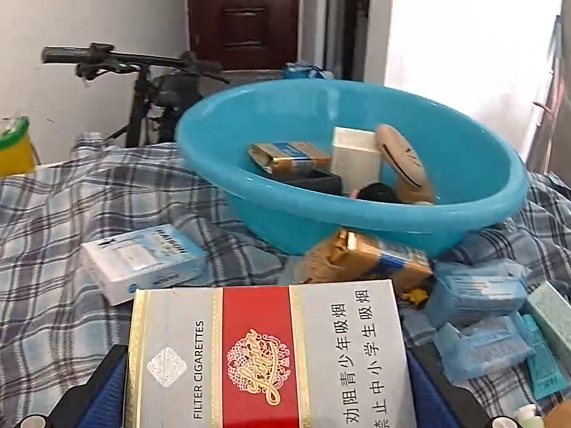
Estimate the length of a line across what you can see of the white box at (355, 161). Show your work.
Physical size ≈ 5.5 cm
Edges: (331, 159), (381, 164)
Size in the image = √((381 − 331)² + (164 − 159)²) = 50 px
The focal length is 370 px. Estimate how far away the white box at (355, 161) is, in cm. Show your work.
Distance from the camera = focal length × physical size ÷ size in the image = 370 × 5.5 ÷ 50 = 40.7 cm
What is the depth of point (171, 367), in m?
0.102
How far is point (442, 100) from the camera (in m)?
1.480
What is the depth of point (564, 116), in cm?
128.8
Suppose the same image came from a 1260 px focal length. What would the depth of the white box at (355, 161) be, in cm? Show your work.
Distance from the camera = focal length × physical size ÷ size in the image = 1260 × 5.5 ÷ 50 = 138.6 cm
